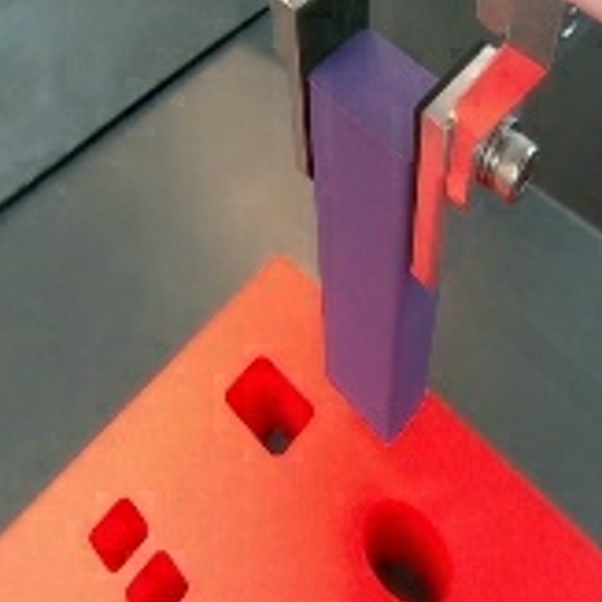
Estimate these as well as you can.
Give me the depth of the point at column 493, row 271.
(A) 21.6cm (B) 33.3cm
(B)
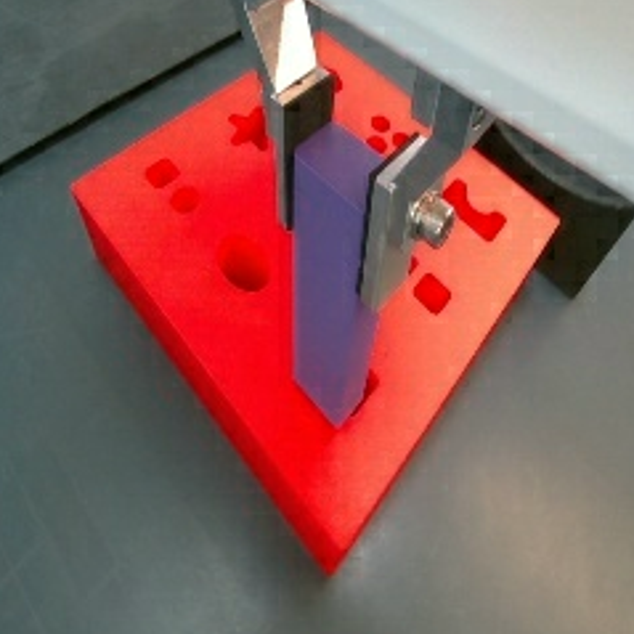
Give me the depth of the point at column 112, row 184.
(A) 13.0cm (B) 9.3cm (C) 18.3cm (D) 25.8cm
(D)
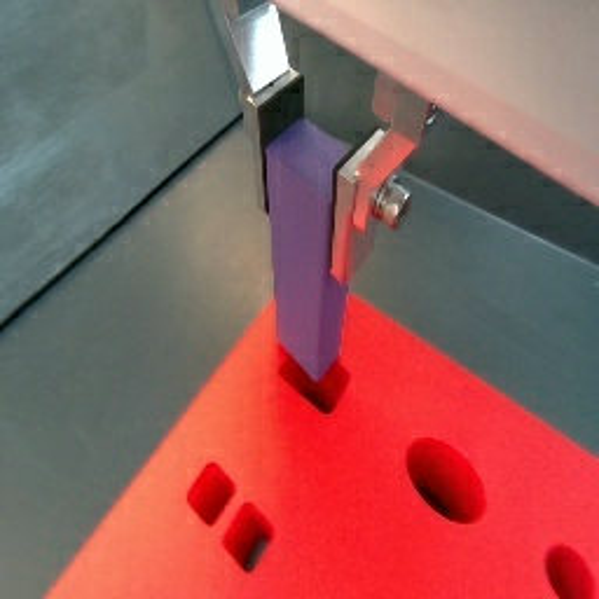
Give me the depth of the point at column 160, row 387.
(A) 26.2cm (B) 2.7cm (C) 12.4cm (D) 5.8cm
(A)
